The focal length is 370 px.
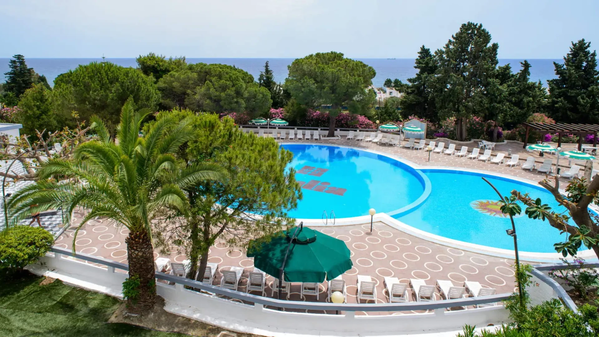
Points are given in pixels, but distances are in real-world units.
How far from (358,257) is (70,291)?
24.7ft

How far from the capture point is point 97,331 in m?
7.42

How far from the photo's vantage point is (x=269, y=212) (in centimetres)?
849

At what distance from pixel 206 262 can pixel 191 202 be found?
196 centimetres

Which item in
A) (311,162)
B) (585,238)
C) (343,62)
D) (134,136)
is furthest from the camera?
(343,62)

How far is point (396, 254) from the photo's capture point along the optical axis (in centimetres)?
1130

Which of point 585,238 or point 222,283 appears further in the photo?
point 222,283

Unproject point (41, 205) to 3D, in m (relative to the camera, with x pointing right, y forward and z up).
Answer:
(-4.84, 6.98, -0.70)

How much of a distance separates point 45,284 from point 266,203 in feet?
19.4

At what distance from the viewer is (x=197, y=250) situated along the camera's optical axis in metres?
8.16

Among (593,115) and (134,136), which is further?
(593,115)

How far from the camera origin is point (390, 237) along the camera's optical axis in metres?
12.5

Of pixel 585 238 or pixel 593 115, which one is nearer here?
pixel 585 238

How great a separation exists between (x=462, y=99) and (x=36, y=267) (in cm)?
2646

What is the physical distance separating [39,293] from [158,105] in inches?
941

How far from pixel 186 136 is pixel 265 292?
4.31 metres

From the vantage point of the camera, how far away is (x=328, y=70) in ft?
88.9

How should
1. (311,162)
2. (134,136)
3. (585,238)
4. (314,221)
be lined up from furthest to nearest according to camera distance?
1. (311,162)
2. (314,221)
3. (134,136)
4. (585,238)

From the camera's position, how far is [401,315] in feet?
24.5

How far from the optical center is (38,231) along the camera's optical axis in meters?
9.47

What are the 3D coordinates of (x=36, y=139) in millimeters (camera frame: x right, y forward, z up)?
(-17731, 25078, 1947)

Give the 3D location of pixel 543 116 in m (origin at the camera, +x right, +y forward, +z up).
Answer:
(18.74, 28.53, 3.99)

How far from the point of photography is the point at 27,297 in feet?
27.9
